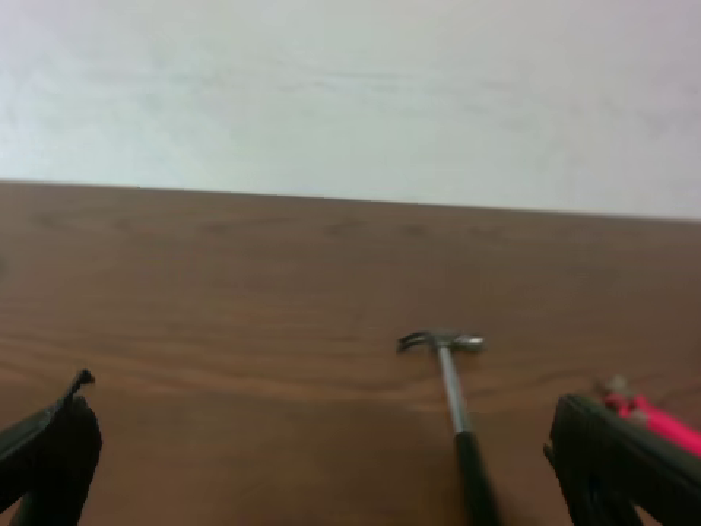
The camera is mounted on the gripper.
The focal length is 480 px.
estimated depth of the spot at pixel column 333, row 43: 53 centimetres
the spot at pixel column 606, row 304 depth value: 46 centimetres
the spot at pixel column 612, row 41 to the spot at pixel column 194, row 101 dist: 48 centimetres
